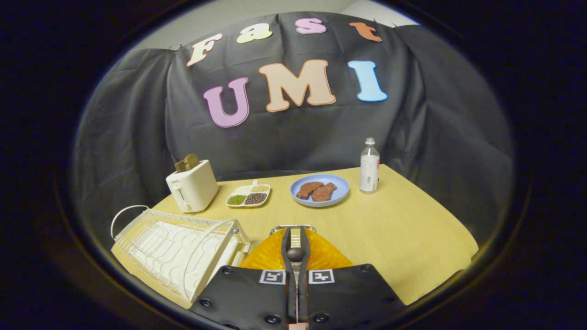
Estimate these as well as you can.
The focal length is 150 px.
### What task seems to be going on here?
A gripper seems to be getting ready to handle food or dishes on a table.

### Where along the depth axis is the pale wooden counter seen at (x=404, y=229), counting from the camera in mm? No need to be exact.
Approximately 271 mm

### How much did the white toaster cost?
The photo can't show what the toaster cost, so I can't tell.

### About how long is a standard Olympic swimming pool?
50 meters

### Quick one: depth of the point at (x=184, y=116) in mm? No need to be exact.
Approximately 748 mm

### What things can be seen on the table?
Toaster, wire rack, divided dish, blue plate with brown food, bottle

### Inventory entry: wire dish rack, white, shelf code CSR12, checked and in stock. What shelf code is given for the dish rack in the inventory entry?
CSR12

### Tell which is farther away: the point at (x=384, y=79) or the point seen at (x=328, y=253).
The point at (x=384, y=79)

